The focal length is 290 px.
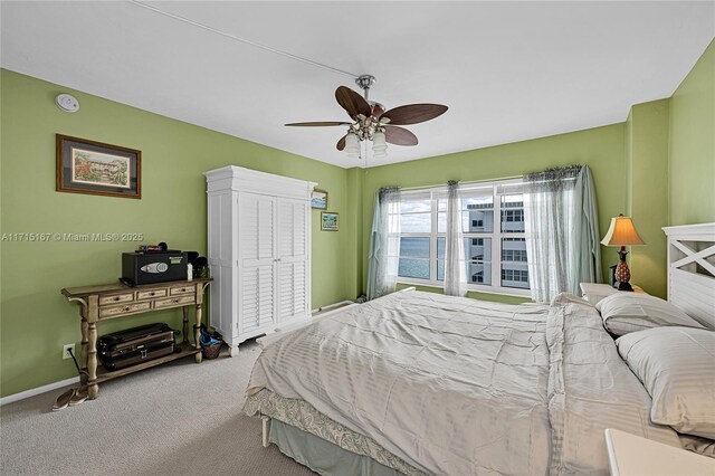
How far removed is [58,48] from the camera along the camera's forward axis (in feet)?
6.77

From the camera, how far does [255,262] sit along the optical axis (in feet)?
11.5

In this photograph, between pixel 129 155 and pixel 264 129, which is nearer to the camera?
pixel 129 155

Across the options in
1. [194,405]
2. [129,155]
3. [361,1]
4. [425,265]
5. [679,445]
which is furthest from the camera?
[425,265]

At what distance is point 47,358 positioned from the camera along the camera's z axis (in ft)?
8.28

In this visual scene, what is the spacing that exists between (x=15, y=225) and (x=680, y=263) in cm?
513

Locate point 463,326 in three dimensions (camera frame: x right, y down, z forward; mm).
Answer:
(758, 638, 2109)

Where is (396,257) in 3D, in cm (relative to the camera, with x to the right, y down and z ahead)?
(67, 34, 509)

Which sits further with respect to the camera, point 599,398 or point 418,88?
point 418,88

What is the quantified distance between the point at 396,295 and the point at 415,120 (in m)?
1.73

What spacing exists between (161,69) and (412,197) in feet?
12.0

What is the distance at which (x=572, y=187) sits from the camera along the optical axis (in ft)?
11.7

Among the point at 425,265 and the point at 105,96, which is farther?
the point at 425,265

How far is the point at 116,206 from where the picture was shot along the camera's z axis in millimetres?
2881

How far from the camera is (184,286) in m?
2.99

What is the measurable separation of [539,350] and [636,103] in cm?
280

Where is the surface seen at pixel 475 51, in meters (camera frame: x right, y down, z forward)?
(0.83, -1.31, 2.07)

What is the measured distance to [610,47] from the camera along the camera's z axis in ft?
6.61

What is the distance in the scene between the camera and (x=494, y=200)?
13.9ft

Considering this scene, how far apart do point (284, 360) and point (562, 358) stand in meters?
1.48

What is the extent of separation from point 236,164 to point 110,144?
1.29 metres

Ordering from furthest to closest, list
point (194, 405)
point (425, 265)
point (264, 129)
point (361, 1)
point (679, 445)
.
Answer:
point (425, 265) → point (264, 129) → point (194, 405) → point (361, 1) → point (679, 445)

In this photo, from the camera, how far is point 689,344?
3.71 ft
